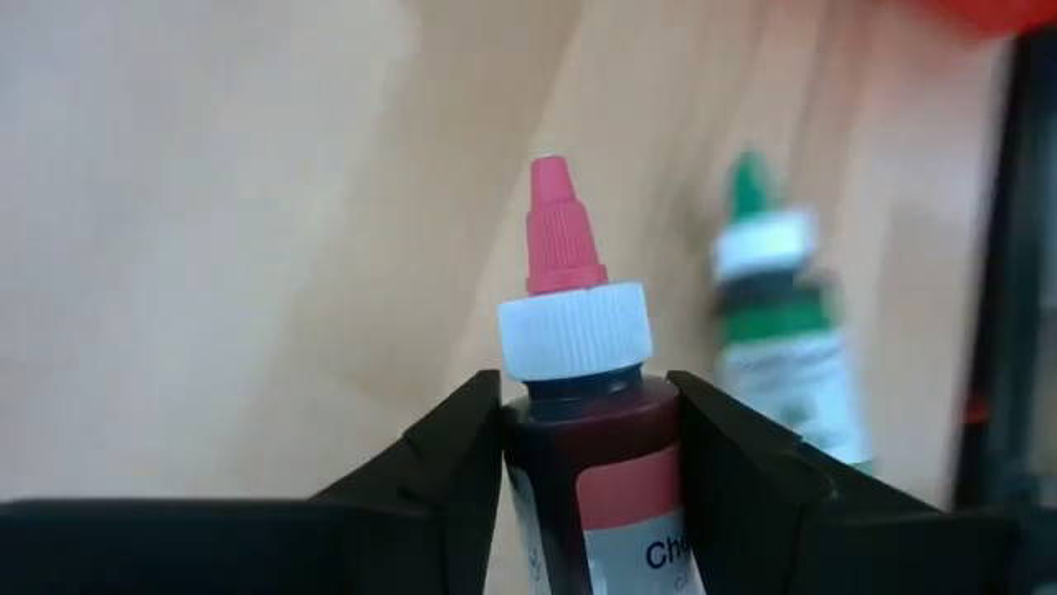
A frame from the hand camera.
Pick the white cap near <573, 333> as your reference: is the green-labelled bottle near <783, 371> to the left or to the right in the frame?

right

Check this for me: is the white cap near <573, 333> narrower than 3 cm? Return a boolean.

True

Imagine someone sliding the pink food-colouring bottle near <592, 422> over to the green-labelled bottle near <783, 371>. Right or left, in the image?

right

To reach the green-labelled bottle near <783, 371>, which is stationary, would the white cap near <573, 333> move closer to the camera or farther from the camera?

farther

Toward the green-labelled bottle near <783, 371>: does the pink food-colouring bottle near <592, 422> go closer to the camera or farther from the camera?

farther

